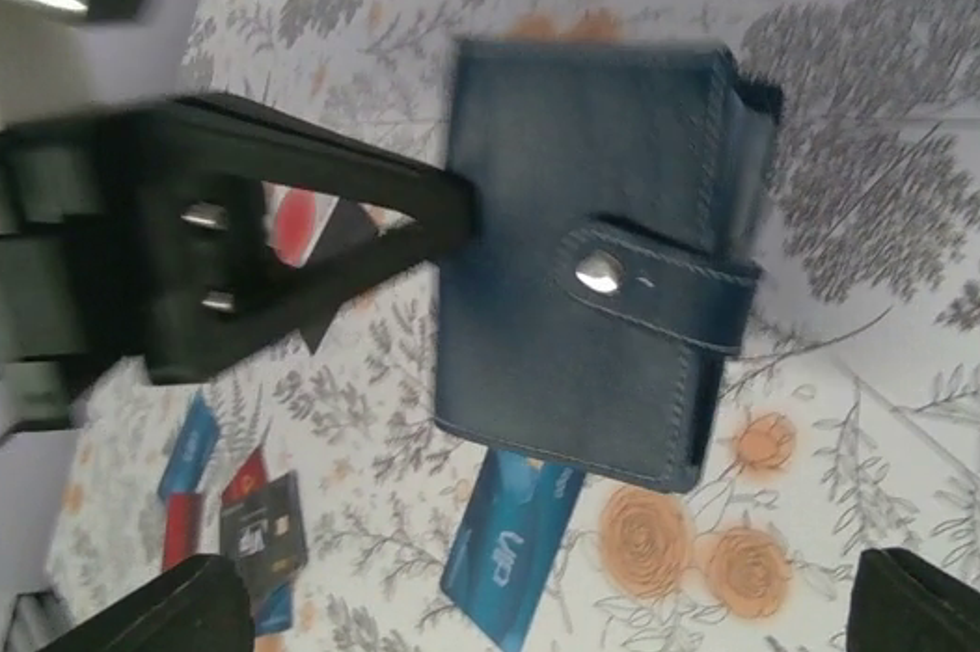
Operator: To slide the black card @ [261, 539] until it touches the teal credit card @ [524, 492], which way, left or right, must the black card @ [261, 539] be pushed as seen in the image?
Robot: Right.
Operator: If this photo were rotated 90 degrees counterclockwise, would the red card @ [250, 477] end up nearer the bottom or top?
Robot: Bottom.
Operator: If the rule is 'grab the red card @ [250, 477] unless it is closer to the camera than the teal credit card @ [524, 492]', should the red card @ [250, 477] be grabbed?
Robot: Yes.
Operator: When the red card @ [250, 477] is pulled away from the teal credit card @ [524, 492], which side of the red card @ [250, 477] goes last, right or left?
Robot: Right.
